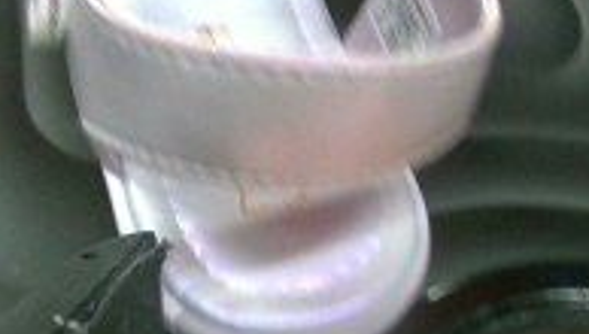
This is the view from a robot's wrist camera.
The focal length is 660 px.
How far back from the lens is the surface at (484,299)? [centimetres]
About 11.9 centimetres.
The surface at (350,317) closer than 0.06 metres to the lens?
No.
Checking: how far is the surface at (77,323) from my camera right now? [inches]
About 2.7 inches.
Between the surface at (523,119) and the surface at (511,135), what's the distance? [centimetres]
About 0.6 centimetres.
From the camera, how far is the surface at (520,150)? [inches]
About 5.9 inches.
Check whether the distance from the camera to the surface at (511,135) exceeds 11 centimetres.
Yes.
